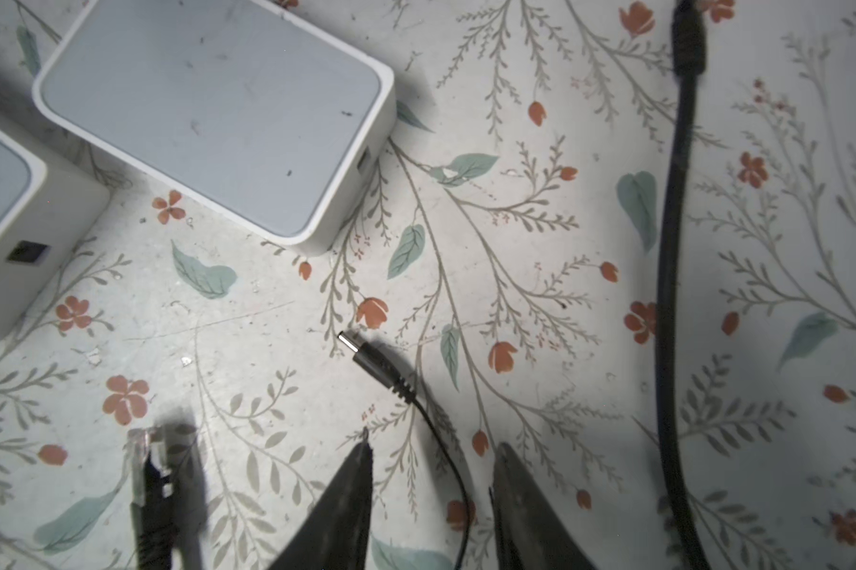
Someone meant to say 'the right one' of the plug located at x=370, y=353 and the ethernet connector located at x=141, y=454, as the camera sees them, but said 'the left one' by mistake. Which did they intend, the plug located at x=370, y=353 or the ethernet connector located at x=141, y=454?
The plug.
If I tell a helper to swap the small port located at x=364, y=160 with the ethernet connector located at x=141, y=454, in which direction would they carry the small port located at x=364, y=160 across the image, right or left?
Left.
